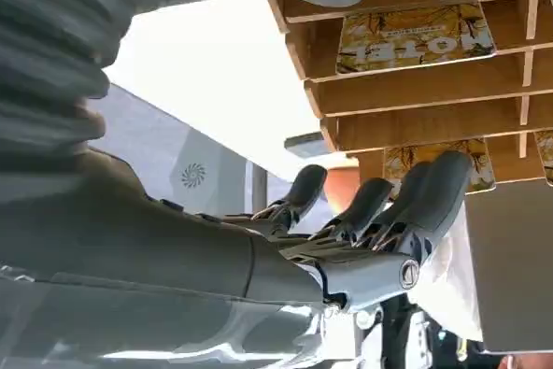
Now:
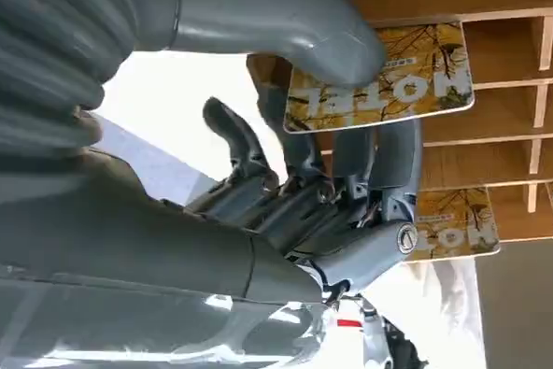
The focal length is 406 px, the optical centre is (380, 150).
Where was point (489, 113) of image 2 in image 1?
[485, 77]
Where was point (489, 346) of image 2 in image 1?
[487, 277]
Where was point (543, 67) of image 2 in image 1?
[529, 37]
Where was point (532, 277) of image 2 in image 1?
[523, 219]
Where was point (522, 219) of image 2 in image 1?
[514, 164]
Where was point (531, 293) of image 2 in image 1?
[522, 232]
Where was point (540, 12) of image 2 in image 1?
out of view
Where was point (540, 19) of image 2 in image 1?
out of view
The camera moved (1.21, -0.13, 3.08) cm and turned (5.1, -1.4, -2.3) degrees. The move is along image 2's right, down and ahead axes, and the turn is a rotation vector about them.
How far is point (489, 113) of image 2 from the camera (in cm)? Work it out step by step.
Same point in image 1: (485, 77)
Lens distortion: small
With the camera's turn undone = (485, 77) rotated by (-5.1, 1.4, 2.3) degrees = (497, 118)
Parallax in x = 497 - 489 = 8 px, too small to triangulate
Depth by eye ~ 15.4 cm
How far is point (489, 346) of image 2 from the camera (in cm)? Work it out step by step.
Same point in image 1: (487, 277)
Lens distortion: small
With the camera's turn undone = (487, 277) rotated by (-5.1, 1.4, 2.3) degrees = (495, 324)
Parallax in y = 324 - 346 = -22 px
Pixels from centre = 324 - 150 = 174 px
Depth = (focal length * move down - pixels from centre * move ahead) / parallax = (406 * (-0.13) - 174 * 3.08) / (-22) = (-52.78 - 535.92) / (-22) = -588.7 / (-22) = 26.8 cm
